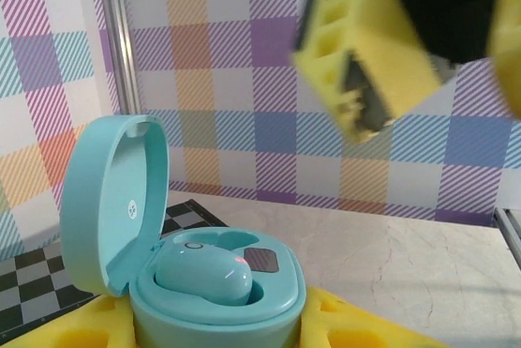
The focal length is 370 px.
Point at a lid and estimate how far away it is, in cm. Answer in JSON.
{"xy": [115, 183], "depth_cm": 8.7}
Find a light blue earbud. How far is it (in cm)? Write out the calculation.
Position in the image: (205, 271)
Edge pixels: (158, 258), (251, 285)
Size in the image = sqrt((251 - 158)^2 + (285 - 258)^2) = 97 px
Actual size: about 2.1 cm
Distance = focal length * actual size / size in the image = 370 * 2.1 / 97 = 8.0 cm
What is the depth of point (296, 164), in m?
0.764
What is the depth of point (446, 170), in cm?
65.1
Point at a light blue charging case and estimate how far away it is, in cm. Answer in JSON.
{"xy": [205, 344], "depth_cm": 6.5}
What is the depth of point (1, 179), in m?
0.589
